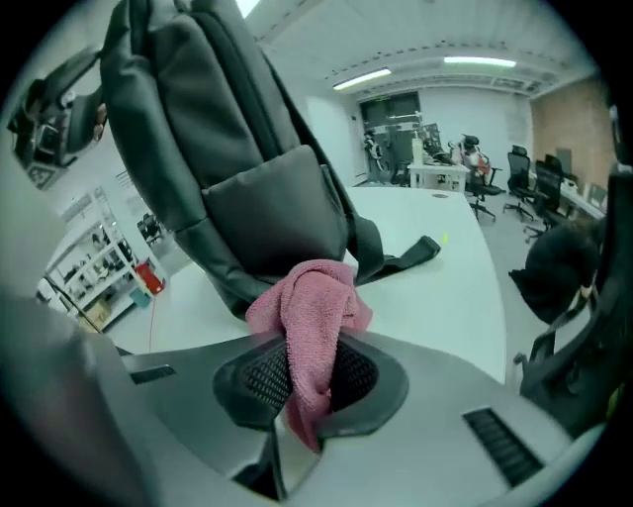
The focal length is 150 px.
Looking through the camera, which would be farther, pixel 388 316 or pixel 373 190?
pixel 373 190

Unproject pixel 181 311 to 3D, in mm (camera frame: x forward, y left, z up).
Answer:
(229, 264, -119)

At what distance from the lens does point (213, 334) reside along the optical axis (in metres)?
0.179

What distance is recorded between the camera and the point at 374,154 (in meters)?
3.896

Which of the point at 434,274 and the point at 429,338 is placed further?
the point at 434,274

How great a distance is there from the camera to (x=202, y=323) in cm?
19.9

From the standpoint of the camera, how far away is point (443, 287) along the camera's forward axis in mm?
161

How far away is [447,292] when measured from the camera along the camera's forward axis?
6.04 inches

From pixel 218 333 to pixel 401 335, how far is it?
0.236 m

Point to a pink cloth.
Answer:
(315,308)

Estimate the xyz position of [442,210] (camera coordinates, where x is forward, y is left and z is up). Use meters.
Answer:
(0.345, -0.370, 0.119)

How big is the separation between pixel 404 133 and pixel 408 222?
520.5 cm

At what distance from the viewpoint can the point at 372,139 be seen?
3.873m

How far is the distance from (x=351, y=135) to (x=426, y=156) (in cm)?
341.4

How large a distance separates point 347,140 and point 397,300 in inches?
186.33

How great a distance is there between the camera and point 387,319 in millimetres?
153

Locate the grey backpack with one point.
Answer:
[219, 150]

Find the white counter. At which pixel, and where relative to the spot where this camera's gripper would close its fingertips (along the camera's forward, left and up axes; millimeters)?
(445, 298), offset (41, -172, -6)

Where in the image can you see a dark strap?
(407, 254)

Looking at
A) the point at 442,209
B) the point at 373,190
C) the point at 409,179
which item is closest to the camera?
the point at 442,209

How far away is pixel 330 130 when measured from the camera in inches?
119.47
